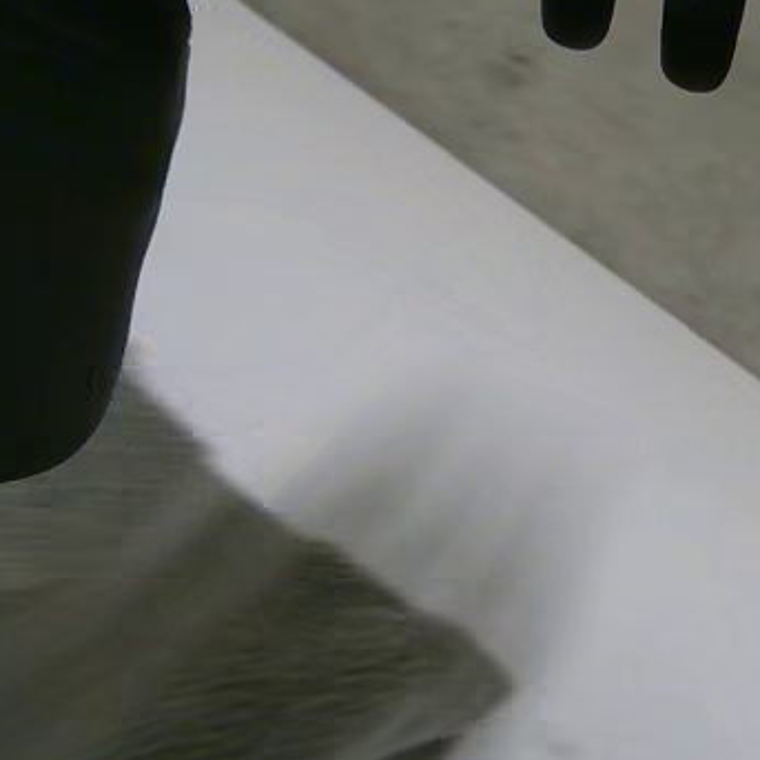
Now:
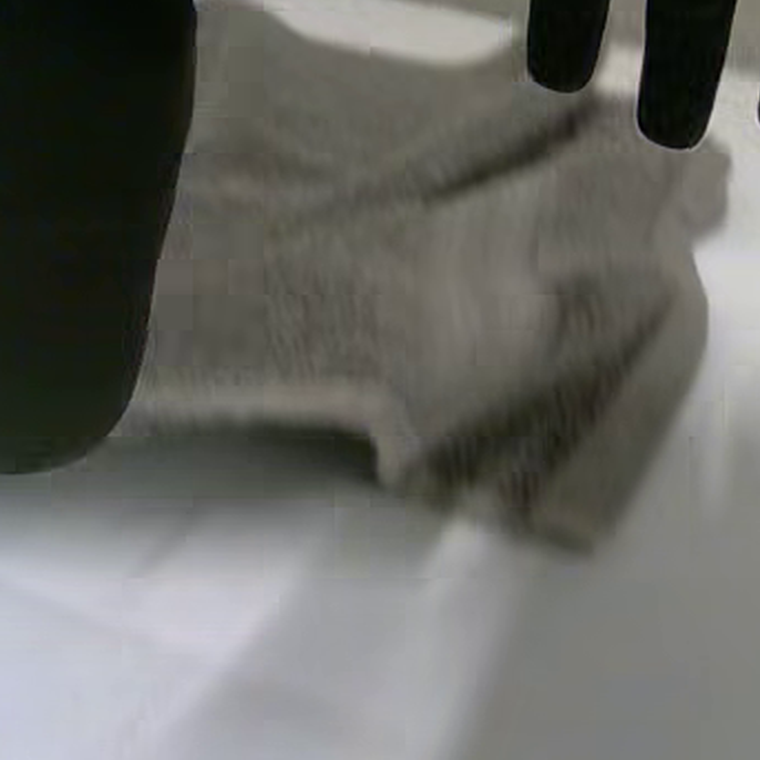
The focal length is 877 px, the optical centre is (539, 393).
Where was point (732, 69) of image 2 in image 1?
[535, 204]
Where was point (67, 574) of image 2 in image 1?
out of view
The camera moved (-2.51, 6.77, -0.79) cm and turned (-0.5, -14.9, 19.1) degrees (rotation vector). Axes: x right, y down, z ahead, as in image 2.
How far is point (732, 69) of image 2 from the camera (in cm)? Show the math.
In image 1: (535, 204)
Lens distortion: small
Corrected for the turn = (535, 204) rotated by (0.5, 14.9, -19.1) degrees = (698, 165)
Shift in y = 165 - 69 = 96 px
Pixels from centre = 165 - 393 = -228 px
Depth = (focal length × move down - pixels from centre × move ahead) / shift = (877 × 6.77 - (-228) × (-0.79)) / 96 = (5937.29 - 180.12) / 96 = 5757.17 / 96 = 60.0 cm
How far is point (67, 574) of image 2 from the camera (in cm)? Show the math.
In image 1: out of view, so can't triangulate
Depth by eye ≈ 18.3 cm
